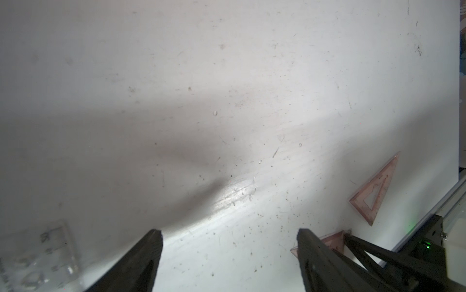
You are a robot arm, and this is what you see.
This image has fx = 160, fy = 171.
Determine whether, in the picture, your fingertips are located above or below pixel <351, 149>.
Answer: below
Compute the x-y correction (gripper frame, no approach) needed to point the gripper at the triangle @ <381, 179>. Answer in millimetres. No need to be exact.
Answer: right: 215, down: 60
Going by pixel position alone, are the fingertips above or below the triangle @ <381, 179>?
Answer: below
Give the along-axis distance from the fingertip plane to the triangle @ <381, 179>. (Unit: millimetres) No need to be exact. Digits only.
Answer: 122
